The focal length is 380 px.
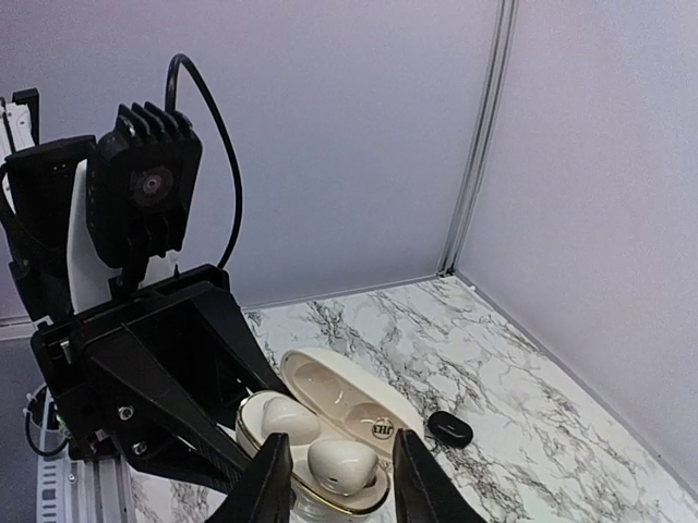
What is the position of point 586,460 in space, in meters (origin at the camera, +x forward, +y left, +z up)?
(0.418, -0.365, -0.299)

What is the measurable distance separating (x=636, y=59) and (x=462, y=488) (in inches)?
27.48

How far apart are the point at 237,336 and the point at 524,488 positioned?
0.456m

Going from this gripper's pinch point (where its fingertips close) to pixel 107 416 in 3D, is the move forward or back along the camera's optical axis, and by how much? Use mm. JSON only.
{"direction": "forward", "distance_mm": 25}

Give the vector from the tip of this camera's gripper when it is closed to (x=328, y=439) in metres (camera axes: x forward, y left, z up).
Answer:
(0.002, 0.004, 0.002)

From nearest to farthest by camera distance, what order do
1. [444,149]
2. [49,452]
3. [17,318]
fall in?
1. [49,452]
2. [17,318]
3. [444,149]

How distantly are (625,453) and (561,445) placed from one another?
0.131 metres

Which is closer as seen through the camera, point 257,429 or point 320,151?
point 257,429

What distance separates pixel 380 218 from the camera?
0.763 m

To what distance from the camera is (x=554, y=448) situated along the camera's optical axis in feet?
1.450

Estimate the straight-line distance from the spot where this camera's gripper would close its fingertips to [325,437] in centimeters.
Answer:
1.3

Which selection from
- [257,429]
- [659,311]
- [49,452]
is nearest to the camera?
[257,429]

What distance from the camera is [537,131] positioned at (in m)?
0.643

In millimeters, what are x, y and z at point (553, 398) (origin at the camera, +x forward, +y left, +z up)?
(530, -358, -233)

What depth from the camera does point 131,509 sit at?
0.306m

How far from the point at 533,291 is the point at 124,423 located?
29.53 inches

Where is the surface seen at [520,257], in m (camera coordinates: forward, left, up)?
(0.722, -0.377, 0.003)

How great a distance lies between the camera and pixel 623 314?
0.513m

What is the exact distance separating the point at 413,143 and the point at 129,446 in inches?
27.65

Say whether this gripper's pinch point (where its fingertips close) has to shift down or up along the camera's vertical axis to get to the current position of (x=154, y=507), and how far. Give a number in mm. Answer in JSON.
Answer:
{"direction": "down", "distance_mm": 221}

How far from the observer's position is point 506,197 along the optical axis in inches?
29.15

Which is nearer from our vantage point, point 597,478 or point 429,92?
point 597,478

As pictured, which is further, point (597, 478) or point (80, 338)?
point (597, 478)

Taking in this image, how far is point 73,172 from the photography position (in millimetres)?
158

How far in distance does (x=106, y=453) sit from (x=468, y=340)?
0.603m

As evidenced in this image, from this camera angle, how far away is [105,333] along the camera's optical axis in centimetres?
12.0

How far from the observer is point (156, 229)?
0.396ft
